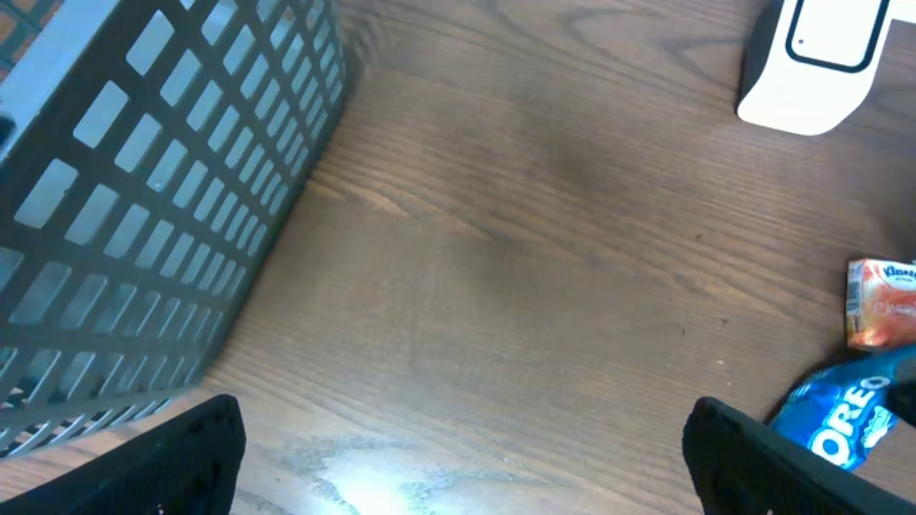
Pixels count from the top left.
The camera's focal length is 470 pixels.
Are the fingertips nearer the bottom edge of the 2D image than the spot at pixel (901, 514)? no
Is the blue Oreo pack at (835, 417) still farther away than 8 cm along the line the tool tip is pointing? yes
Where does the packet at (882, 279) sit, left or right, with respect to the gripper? right
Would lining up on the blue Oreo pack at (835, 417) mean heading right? yes
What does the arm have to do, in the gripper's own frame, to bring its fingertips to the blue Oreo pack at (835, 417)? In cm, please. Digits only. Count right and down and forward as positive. 27.8, 18.4, 18.5
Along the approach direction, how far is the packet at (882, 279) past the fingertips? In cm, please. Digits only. 26.4
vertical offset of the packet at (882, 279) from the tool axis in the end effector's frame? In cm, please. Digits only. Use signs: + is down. 11.0
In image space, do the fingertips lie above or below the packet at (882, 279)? below
